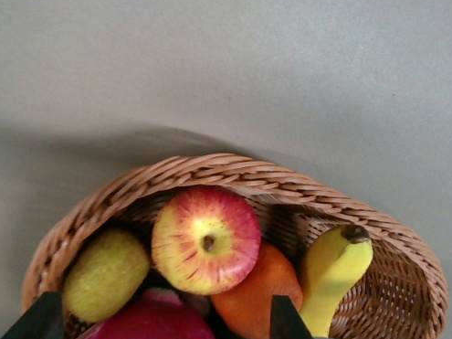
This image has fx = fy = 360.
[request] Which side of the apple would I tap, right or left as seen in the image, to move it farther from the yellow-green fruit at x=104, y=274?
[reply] left
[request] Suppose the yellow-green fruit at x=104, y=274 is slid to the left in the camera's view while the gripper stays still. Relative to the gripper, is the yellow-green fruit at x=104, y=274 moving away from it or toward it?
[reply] away from it
